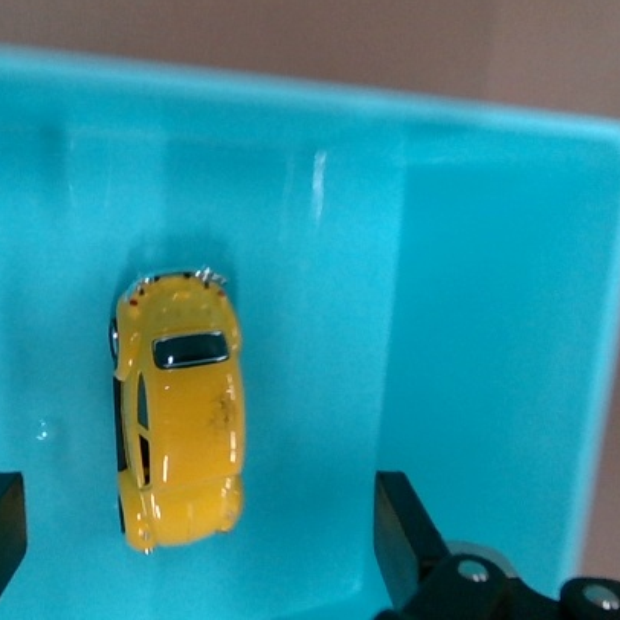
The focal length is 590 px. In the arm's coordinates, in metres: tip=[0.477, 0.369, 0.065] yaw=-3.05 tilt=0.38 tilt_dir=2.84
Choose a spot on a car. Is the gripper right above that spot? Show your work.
Car: pixel (180, 428)
Where the gripper would land: (173, 431)
Offset right in the image ≈ 0.003 m
Offset up in the image ≈ 0.001 m
Image right, in the arm's axes = (cos(yaw), sin(yaw)) = (cos(-3.05), sin(-3.05)) = (-0.996, -0.091)
Image up, in the arm's axes = (-sin(yaw), cos(yaw)) = (0.091, -0.996)
Move = offset right * image right + offset up * image up = 0.003 * (-0.996, -0.091) + 0.001 * (0.091, -0.996) = (-0.003, -0.001) m
New position = tip + move = (0.477, 0.369) + (-0.003, -0.001) = (0.474, 0.368) m
Length of the move = sqrt((-0.003)^2 + (-0.001)^2) = 0.003 m
Lined up (within 0.02 m)? 0.003 < 0.02, so yes
